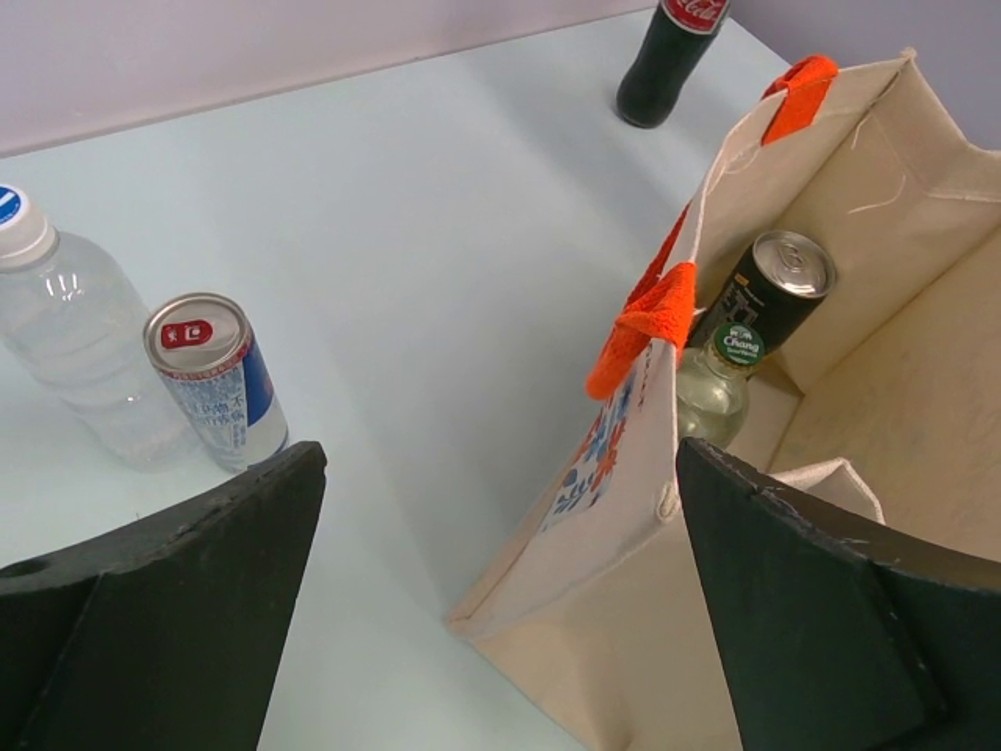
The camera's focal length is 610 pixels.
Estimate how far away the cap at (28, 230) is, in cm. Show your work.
Real size: about 2.8 cm
Opposite edges: (28, 196), (28, 263)
Apparent size = 263 - 196 = 67 px
Distance from the camera = focal length * real size / apparent size = 610 * 2.8 / 67 = 25.5 cm
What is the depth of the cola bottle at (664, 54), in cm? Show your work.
Real size: about 5.4 cm
Opposite edges: (644, 44), (691, 68)
Apparent size = sqrt((691 - 644)^2 + (68 - 44)^2) = 53 px
Distance from the camera = focal length * real size / apparent size = 610 * 5.4 / 53 = 62.2 cm
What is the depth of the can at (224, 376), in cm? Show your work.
Real size: about 4.8 cm
Opposite edges: (177, 400), (261, 358)
Apparent size = sqrt((261 - 177)^2 + (400 - 358)^2) = 94 px
Distance from the camera = focal length * real size / apparent size = 610 * 4.8 / 94 = 31.1 cm
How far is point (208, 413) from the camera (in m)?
0.339
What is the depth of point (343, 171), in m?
0.581
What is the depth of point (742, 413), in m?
0.351
